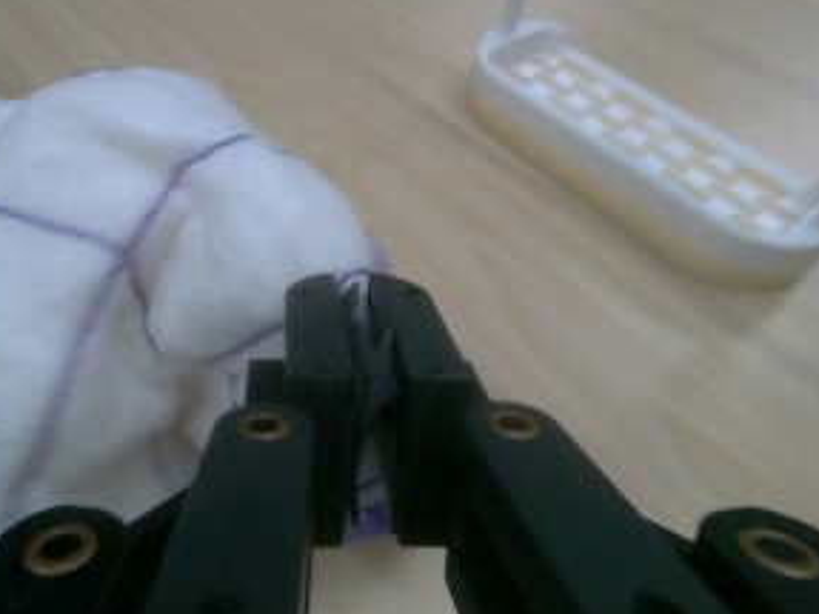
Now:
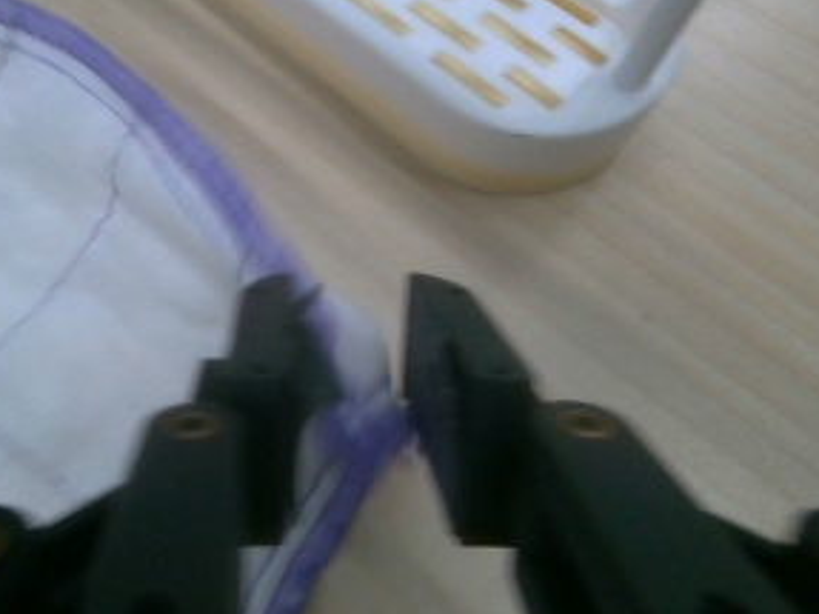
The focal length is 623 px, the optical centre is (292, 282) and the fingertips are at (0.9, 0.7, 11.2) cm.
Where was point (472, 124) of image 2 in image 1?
[723, 232]
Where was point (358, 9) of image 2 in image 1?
[624, 153]
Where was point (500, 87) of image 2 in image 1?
[730, 221]
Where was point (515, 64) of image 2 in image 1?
[735, 212]
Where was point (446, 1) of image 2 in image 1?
[684, 173]
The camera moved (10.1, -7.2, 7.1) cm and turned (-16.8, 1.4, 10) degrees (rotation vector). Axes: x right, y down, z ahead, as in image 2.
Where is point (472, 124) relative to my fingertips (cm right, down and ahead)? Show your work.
Match in image 1: (723, 232)
Lens distortion: small
With the camera's turn undone = (723, 232) rotated by (16.8, -1.4, -10) degrees = (705, -40)
Disparity in x = 705 − 472 = 233 px
Pixels from centre = 705 − 292 = 413 px
Depth = (focal length × move right − pixels from centre × move ahead) ÷ disparity = (623 × 10.1 − 413 × 7.1) ÷ 233 = (6292.3 − 2932.3) ÷ 233 = 3360 ÷ 233 = 14.4 cm
Right of the camera = (x − centre x) × depth ÷ focal length = (472 − 292) × 14.4 ÷ 623 = 4.2 cm
Down from the camera = (y − centre y) × depth ÷ focal length = (124 − 282) × 14.4 ÷ 623 = -3.7 cm
From the fingertips = (right, down, depth) − fingertips = (4.2, -3.7, 14.4) − (0.9, 0.7, 11.2) = (3.3, -4.4, 3.2) cm
Would the fingertips close on that exact spot? no
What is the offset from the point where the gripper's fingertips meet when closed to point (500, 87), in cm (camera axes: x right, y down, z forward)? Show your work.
Match in image 1: (730, 221)
Lens distortion: small
With the camera's turn undone = (730, 221) rotated by (16.8, -1.4, -10) degrees = (713, -54)
Disparity in x = 713 − 500 = 213 px
Pixels from centre = 713 − 292 = 421 px
Depth = (focal length × move right − pixels from centre × move ahead) ÷ disparity = (623 × 10.1 − 421 × 7.1) ÷ 213 = (6292.3 − 2989.1) ÷ 213 = 3303.2 ÷ 213 = 15.5 cm
Right of the camera = (x − centre x) × depth ÷ focal length = (500 − 292) × 15.5 ÷ 623 = 5.2 cm
Down from the camera = (y − centre y) × depth ÷ focal length = (87 − 282) × 15.5 ÷ 623 = -4.9 cm
From the fingertips = (right, down, depth) − fingertips = (5.2, -4.9, 15.5) − (0.9, 0.7, 11.2) = (4.3, -5.6, 4.3) cm
Would the fingertips close on that exact spot? no
